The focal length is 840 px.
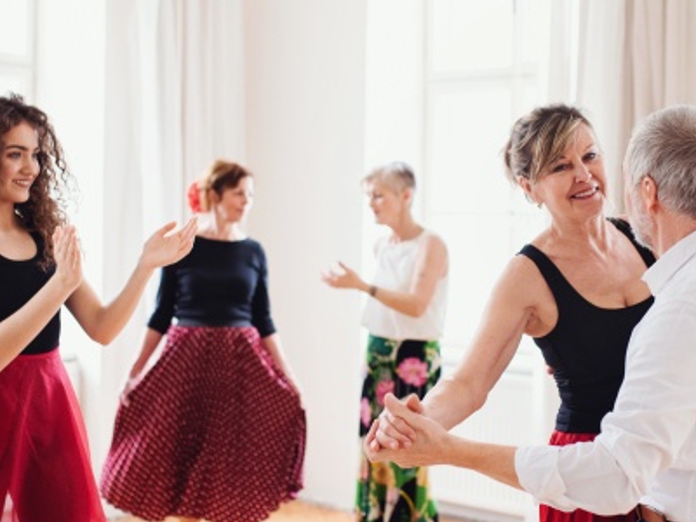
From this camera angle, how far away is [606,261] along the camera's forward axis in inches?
74.6

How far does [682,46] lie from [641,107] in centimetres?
30

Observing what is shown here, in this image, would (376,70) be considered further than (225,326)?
Yes

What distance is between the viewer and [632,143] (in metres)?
1.49

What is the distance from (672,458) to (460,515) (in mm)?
3295

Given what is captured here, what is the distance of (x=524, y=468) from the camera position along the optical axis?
1.36m

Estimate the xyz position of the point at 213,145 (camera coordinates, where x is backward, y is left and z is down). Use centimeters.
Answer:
(-452, 72, -62)

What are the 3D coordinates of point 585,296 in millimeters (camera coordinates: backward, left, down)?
(-1820, -515, 77)

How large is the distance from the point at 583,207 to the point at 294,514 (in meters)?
3.10

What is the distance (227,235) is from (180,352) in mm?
516

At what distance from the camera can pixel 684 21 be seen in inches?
136

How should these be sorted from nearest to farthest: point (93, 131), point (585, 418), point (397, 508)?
point (585, 418)
point (397, 508)
point (93, 131)

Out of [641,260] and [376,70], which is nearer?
[641,260]

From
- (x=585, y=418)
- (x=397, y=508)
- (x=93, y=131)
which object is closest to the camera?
(x=585, y=418)

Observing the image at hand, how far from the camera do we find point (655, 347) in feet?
4.20

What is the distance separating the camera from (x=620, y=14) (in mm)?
3491

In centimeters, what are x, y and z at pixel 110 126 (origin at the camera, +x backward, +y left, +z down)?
(-425, 119, -68)

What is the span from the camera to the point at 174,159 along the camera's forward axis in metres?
4.28

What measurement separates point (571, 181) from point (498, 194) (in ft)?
8.87

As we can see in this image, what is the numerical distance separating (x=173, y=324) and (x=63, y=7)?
1867 millimetres

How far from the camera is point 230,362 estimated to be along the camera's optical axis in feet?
11.2

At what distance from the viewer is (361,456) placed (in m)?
3.50

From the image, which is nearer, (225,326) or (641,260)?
(641,260)
